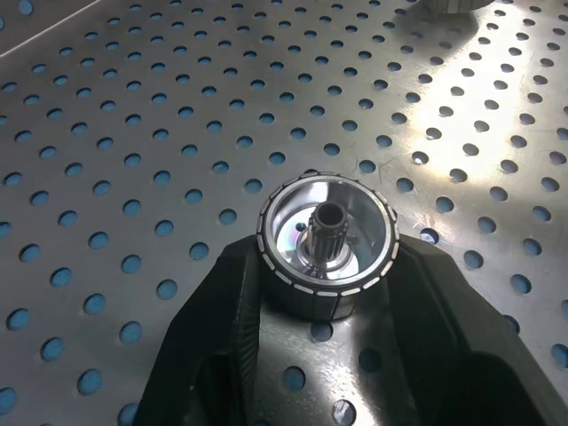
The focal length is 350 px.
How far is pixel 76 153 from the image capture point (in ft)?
0.431

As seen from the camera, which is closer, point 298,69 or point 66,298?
point 66,298

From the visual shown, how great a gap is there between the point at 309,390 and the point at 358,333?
0.020m

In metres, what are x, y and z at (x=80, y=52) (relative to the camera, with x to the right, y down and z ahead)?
(-0.097, -0.077, 0.162)

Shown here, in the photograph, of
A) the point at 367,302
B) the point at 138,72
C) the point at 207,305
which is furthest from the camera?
the point at 138,72

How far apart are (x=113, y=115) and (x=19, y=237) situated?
0.193 feet

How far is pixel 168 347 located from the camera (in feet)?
0.212

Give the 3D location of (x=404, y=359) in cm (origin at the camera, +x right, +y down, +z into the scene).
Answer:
(3.1, 3.7, 9.0)

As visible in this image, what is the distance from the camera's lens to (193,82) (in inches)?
5.99

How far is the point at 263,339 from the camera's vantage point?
0.095 metres

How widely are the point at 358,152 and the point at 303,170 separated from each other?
2.3cm

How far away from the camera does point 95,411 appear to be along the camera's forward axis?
0.288ft

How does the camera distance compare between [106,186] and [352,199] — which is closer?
[352,199]

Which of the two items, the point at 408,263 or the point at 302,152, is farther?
the point at 302,152

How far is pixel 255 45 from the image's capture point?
0.166 metres

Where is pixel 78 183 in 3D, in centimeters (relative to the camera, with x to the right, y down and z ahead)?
(-7.5, -1.2, 12.4)

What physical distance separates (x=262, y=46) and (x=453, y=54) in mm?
91

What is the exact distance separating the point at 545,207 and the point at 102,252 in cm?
15.0

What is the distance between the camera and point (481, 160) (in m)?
0.132

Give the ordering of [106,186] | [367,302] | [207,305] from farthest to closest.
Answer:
[106,186]
[367,302]
[207,305]

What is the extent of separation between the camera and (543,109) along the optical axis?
0.483 ft

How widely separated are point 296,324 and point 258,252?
0.075ft

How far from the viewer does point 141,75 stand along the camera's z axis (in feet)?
0.507
